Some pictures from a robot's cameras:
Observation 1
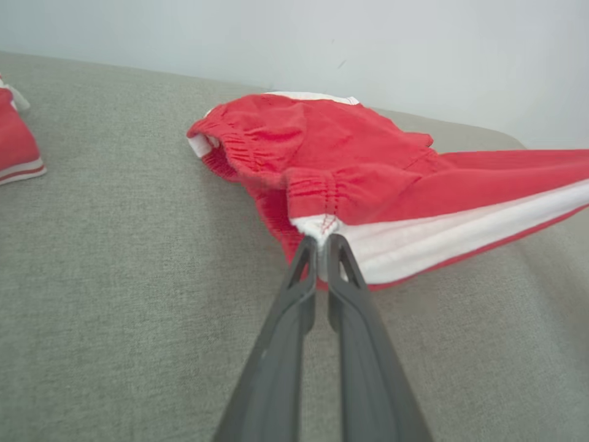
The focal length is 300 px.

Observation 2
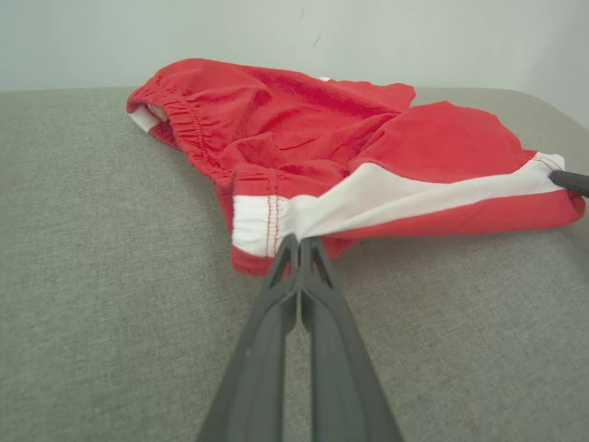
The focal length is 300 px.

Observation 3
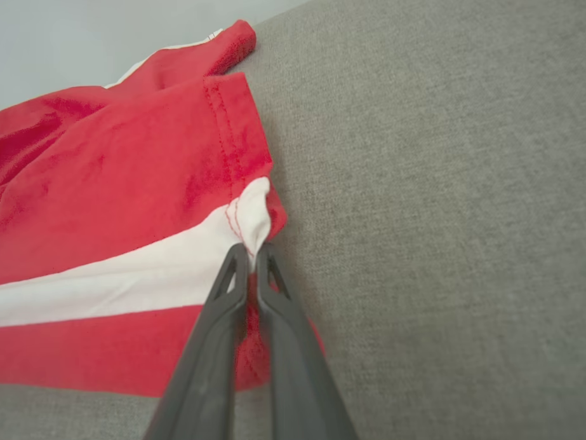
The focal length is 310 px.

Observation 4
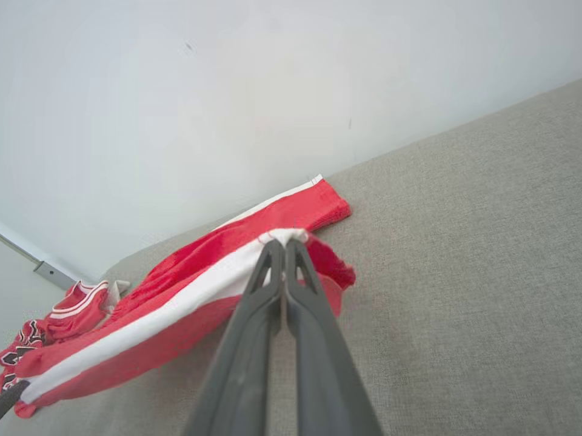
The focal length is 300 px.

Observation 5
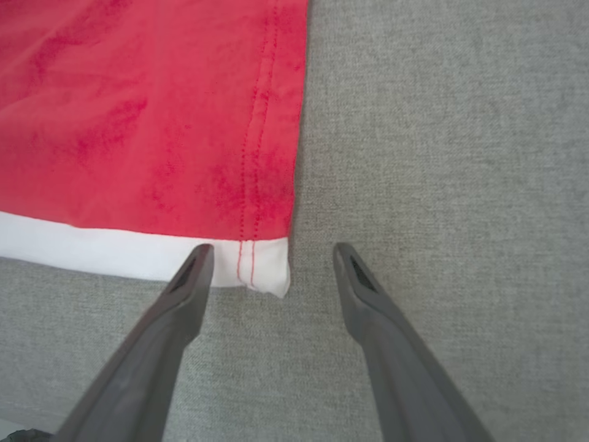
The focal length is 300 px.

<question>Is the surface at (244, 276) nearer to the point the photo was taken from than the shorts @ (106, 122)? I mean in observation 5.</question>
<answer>Yes.</answer>
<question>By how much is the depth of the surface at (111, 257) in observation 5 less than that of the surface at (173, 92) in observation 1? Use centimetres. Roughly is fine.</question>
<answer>17 centimetres.</answer>
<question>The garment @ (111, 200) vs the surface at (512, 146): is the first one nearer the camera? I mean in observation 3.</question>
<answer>No.</answer>
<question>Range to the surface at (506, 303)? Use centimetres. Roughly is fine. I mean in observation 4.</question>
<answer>19 centimetres.</answer>
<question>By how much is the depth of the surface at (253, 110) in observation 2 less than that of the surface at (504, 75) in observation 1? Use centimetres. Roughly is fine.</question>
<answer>42 centimetres.</answer>
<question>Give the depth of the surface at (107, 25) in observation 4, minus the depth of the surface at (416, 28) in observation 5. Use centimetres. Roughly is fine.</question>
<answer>35 centimetres.</answer>
